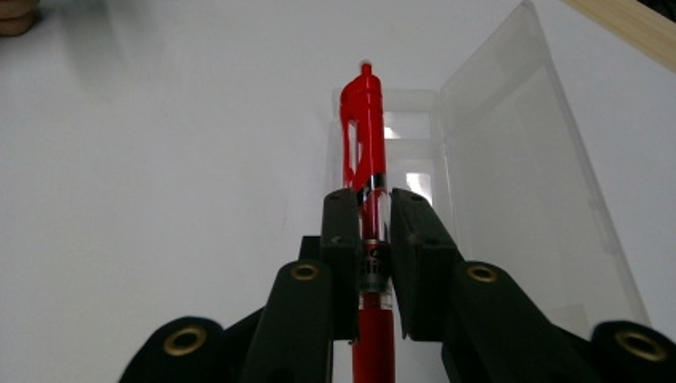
Q: is the camera less than 14 centimeters away from the spot at column 235, row 131
Write 1 for yes and 0 for no.
A: 0
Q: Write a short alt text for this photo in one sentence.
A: A black gripper holds a red pen over an open clear plastic box on a white surface.
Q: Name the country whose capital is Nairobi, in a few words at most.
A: Kenya
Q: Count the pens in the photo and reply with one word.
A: One
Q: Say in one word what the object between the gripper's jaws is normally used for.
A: Writing
